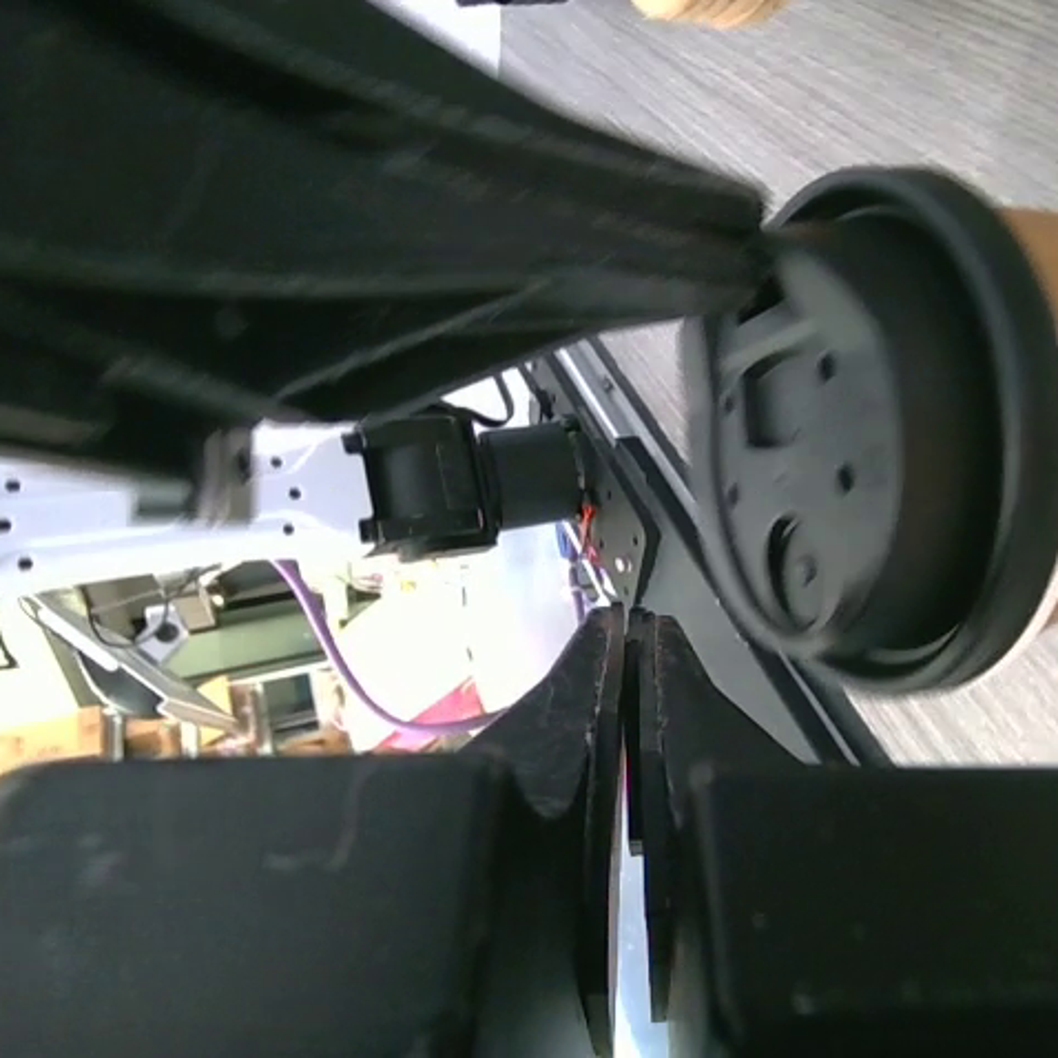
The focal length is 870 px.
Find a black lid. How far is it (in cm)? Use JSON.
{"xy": [882, 410], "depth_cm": 11.9}
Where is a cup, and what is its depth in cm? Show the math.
Position in the image: (974, 417)
Edge pixels: (1020, 211), (1020, 649)
Size in the image = 649 − 211 = 438 px
Actual size ≈ 6.4 cm
Depth = focal length × actual size ÷ size in the image = 870 × 6.4 ÷ 438 = 12.7 cm
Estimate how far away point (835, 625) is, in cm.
14.0
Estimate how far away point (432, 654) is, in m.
1.366
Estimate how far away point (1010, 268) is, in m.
0.114
